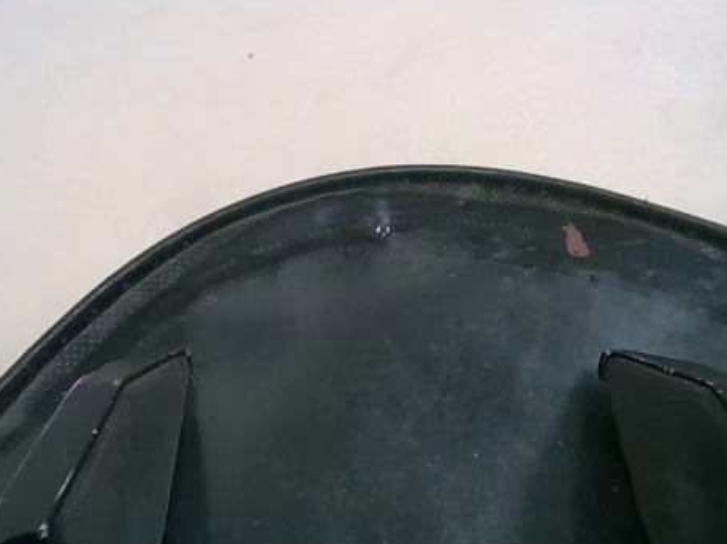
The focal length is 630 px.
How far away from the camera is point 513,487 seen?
3.72 inches

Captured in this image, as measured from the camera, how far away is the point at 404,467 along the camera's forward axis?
0.317 ft

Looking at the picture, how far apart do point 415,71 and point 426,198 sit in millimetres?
74

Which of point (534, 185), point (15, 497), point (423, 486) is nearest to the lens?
point (15, 497)

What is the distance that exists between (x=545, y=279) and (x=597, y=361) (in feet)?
0.064

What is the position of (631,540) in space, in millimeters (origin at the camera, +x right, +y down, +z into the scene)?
(40, 40, 90)

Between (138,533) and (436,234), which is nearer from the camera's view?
(138,533)

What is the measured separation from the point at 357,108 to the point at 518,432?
0.363 feet

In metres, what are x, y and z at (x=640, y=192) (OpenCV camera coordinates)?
(0.067, -0.019, 0.154)

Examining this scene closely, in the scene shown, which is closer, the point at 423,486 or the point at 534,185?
the point at 423,486

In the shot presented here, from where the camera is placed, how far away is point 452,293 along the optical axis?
0.119m

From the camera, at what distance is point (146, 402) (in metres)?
0.081

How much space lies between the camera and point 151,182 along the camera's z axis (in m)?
0.159

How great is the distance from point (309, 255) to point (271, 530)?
0.178 ft

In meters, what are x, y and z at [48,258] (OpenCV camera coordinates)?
(-0.074, -0.003, 0.143)

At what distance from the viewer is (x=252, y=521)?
91mm

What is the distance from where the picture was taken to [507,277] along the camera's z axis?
12.1 centimetres

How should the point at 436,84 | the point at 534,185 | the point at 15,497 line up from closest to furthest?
the point at 15,497 → the point at 534,185 → the point at 436,84

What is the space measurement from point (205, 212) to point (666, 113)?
125mm

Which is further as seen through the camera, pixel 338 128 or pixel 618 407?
pixel 338 128

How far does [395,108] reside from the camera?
0.179 metres

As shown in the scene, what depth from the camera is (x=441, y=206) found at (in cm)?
13.3

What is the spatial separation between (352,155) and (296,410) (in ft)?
0.273
